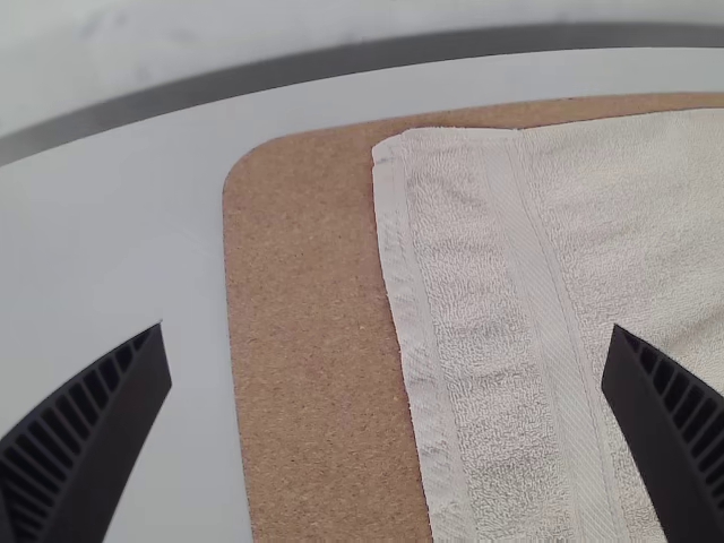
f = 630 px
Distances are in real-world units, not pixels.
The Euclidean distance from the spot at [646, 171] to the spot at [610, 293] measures 8.8 cm.
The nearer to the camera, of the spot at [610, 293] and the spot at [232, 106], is the spot at [610, 293].
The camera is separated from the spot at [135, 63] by 62.4 cm.
